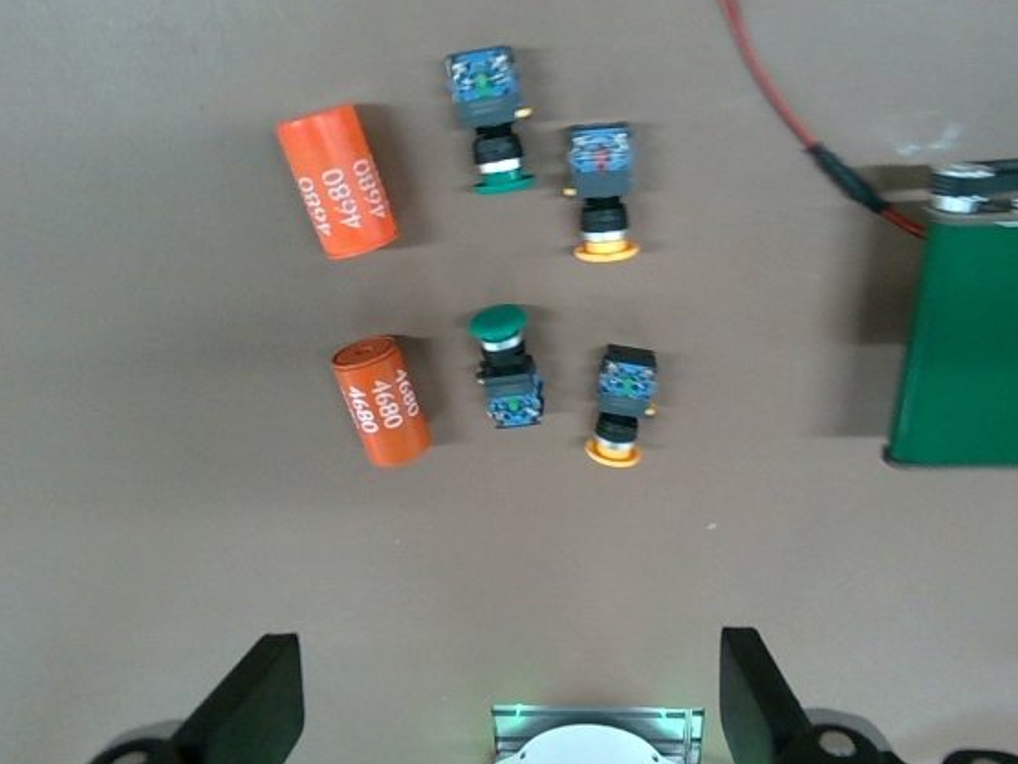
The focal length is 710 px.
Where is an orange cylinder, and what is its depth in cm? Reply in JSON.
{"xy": [324, 145], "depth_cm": 39.5}
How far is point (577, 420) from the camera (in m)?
0.514
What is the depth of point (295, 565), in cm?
58.9
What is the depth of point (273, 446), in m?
0.536
